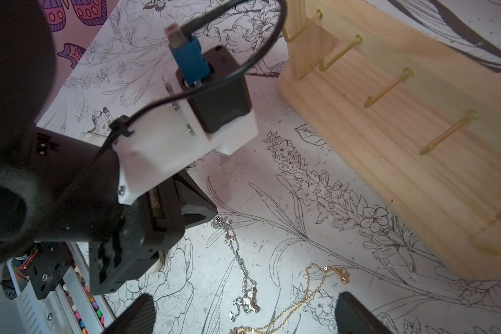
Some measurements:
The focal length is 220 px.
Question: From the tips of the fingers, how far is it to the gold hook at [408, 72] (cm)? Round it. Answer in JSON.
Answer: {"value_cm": 15}

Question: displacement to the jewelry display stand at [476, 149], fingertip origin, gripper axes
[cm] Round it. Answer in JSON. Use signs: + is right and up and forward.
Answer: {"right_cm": 18, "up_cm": 3, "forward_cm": 10}

